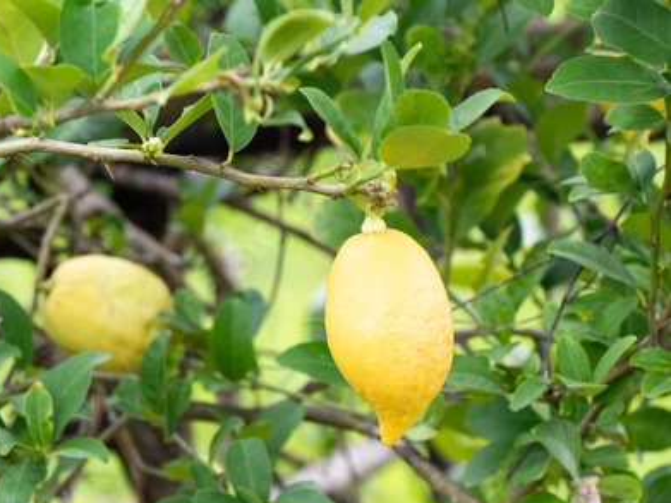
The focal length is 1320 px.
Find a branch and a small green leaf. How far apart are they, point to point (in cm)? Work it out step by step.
Branch: at (167, 162), depth ≈ 58.4 cm
Small green leaf: at (423, 146), depth ≈ 56.4 cm
Offset in the image plane ≈ 11.1 cm
Depth offset = 58.4 - 56.4 = 2.0 cm
Total distance = sqrt(offset in the image plane^2 + depth offset^2) = sqrt(11.1^2 + 2.0^2) = 11.3 cm
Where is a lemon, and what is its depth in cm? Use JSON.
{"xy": [390, 327], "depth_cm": 60.3}
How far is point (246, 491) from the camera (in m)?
0.770
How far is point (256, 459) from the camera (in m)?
0.790
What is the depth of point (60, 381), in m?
0.757
